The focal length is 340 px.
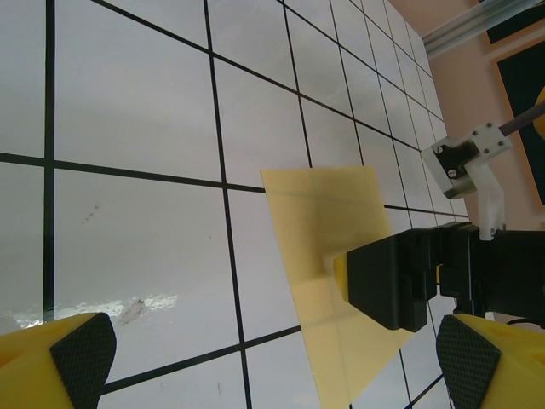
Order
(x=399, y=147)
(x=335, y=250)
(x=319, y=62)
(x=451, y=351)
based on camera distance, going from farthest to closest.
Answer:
(x=399, y=147), (x=319, y=62), (x=335, y=250), (x=451, y=351)

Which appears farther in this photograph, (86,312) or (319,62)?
(319,62)

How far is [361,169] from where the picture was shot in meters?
0.368

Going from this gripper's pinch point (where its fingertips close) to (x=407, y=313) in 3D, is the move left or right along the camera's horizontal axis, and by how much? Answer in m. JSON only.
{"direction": "right", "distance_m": 0.084}

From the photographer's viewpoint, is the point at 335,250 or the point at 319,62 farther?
the point at 319,62

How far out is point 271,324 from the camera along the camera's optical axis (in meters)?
0.221

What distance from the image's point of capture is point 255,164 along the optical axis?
0.248 metres

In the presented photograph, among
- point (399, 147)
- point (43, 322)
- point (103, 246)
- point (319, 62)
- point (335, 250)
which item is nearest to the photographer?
point (43, 322)

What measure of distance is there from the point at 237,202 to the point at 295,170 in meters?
0.076

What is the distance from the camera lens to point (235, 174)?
0.758ft

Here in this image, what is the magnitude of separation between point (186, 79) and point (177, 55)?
0.054 ft

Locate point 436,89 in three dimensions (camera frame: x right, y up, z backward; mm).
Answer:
(375, 266, -758)

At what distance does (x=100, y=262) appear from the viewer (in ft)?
0.509

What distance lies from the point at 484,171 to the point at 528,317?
3.64 inches

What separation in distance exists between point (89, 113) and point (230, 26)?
0.148 m

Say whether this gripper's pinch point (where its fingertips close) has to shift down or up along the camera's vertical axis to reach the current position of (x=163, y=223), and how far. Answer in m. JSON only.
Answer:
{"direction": "up", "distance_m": 0.025}

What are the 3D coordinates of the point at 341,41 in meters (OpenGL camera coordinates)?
(0.086, 0.204, -0.413)

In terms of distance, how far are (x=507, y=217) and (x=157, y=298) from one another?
0.703m

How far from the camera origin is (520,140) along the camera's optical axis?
647mm

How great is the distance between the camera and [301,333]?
240mm

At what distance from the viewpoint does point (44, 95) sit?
156 millimetres

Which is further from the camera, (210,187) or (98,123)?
(210,187)

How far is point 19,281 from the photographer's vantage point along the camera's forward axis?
0.434 ft

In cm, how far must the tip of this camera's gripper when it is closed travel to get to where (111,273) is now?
10.0

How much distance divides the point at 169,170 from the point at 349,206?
193mm

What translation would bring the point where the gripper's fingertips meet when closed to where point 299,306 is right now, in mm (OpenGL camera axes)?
(19, -38, -151)

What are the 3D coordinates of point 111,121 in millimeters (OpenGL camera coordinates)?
(-84, 45, -176)
